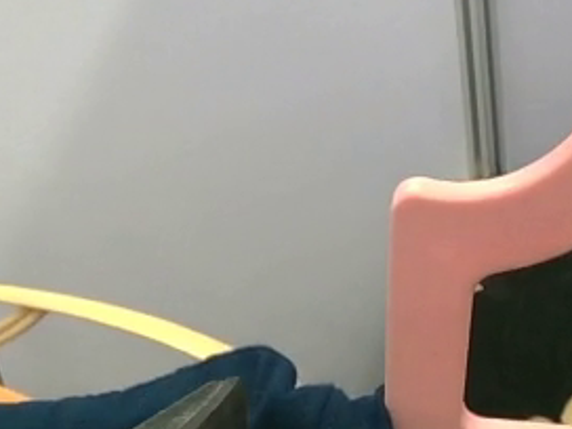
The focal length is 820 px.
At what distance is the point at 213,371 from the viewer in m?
0.17

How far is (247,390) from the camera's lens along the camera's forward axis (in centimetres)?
16.3

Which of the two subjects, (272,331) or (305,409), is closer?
(305,409)

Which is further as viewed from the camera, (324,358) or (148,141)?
(324,358)

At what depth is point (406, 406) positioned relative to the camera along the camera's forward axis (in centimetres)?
15.3

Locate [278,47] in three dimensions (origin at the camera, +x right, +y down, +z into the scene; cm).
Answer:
(-0.4, -13.6, 71.0)

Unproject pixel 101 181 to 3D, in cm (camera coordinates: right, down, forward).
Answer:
(-13.0, -2.2, 63.3)

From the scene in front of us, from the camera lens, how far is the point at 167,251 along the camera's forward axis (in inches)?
26.48

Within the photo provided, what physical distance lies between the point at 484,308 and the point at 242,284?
21.0 centimetres

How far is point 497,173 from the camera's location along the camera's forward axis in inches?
34.36

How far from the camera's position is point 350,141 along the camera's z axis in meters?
0.77

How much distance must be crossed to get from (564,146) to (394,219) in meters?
0.03

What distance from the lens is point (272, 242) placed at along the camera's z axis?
2.403 feet

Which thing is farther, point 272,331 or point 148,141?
point 272,331

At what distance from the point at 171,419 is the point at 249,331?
0.61 m

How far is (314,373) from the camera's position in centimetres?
78.4

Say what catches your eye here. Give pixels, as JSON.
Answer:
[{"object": "pink hanger", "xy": [554, 198]}]

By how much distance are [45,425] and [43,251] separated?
17.97 inches
